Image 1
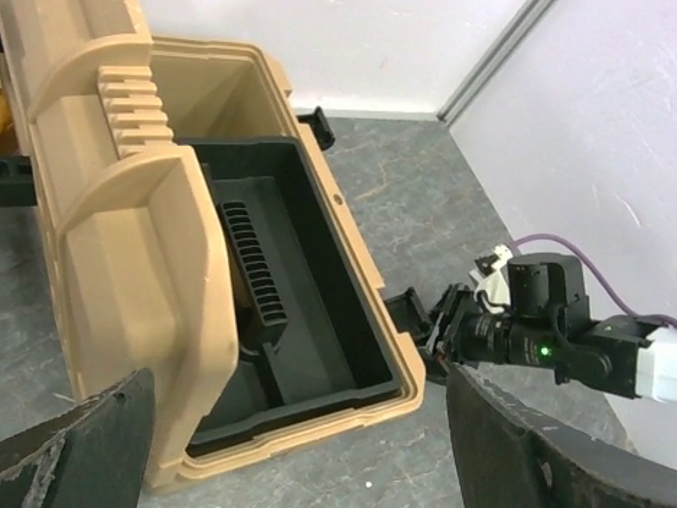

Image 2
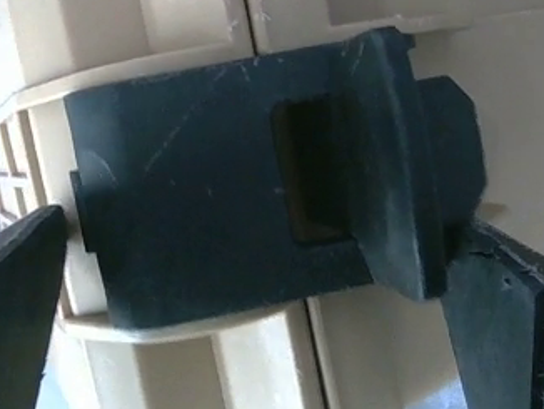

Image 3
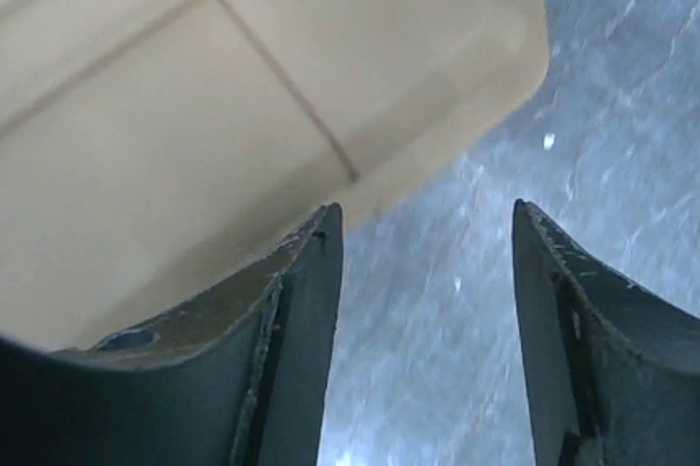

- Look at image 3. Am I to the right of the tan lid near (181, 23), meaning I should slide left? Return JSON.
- {"answer": true}
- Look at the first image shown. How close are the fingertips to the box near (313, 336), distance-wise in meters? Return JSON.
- {"answer_m": 0.388}
